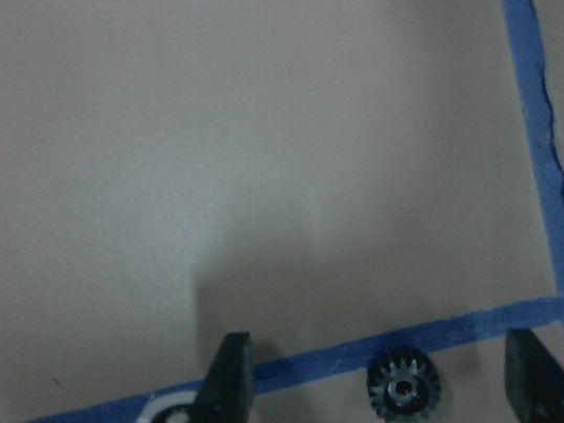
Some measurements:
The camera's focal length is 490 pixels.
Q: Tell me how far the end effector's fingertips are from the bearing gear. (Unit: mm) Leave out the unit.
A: 14
